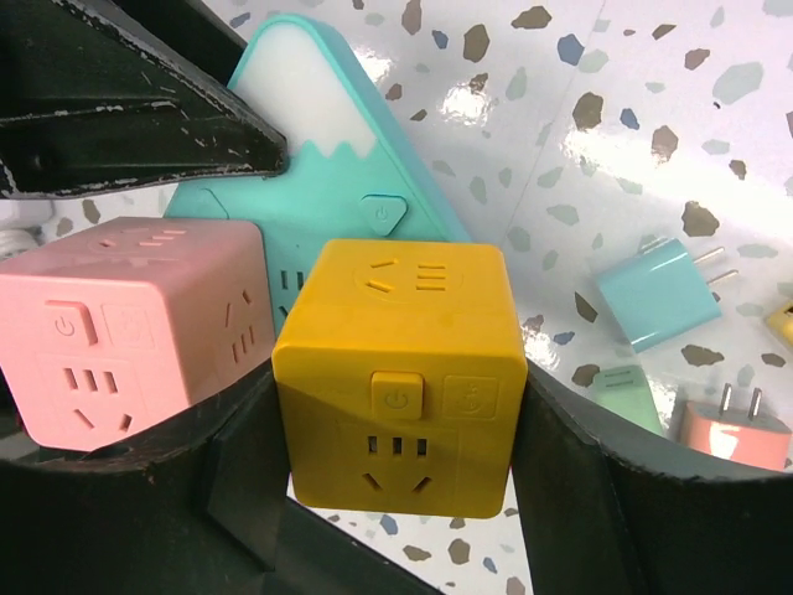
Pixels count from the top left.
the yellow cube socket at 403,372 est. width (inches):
2.2
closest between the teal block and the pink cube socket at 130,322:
pink cube socket
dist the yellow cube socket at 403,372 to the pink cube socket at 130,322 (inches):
2.9
